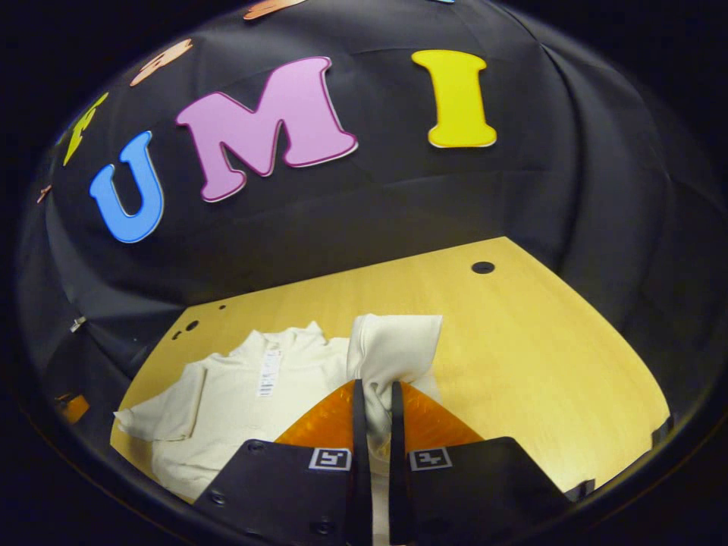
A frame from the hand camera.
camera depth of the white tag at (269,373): 36.7 cm
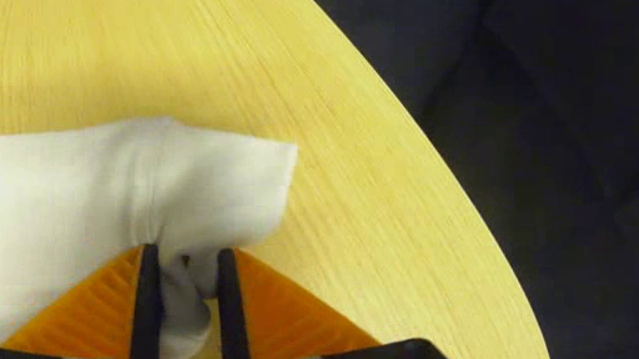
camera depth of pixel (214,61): 18.9 cm
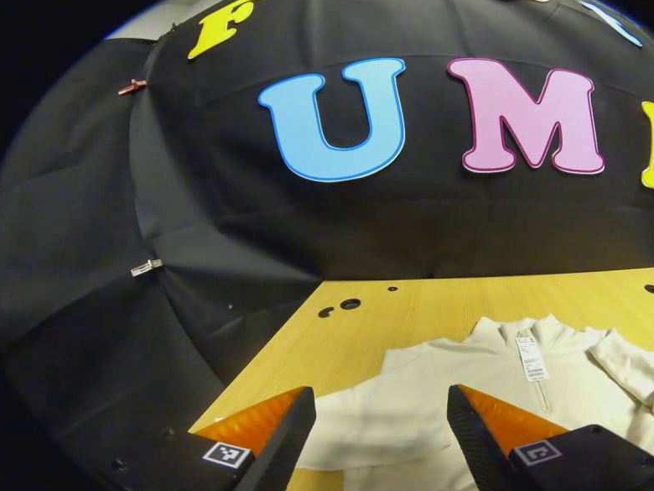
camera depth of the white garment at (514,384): 25.6 cm
